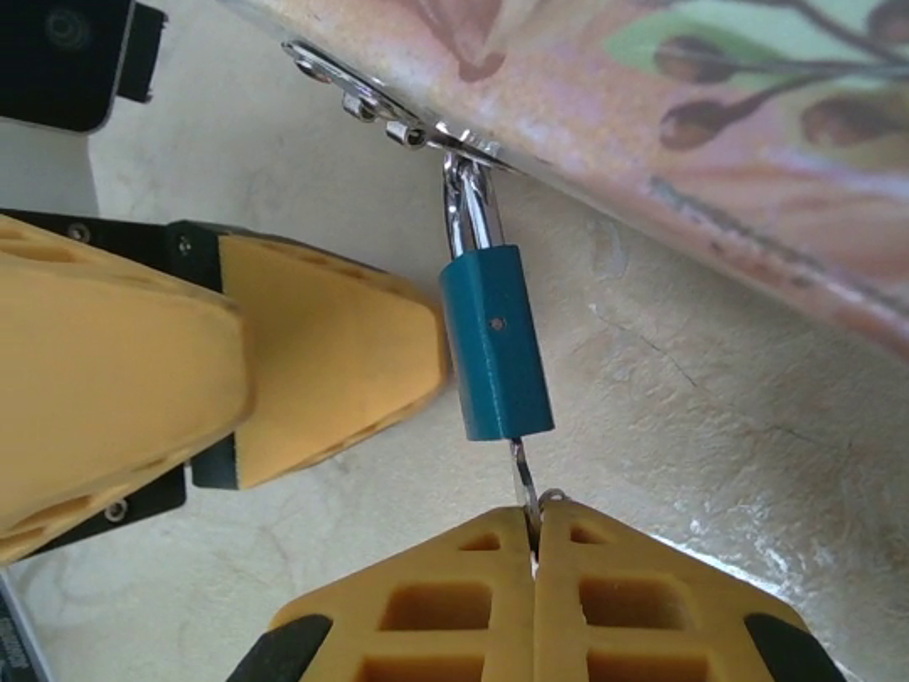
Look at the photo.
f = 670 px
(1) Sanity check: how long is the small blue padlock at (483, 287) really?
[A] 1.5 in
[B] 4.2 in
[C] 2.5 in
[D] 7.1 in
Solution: A
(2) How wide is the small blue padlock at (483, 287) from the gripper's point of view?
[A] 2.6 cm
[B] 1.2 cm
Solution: B
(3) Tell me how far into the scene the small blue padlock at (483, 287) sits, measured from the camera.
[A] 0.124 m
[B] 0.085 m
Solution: B
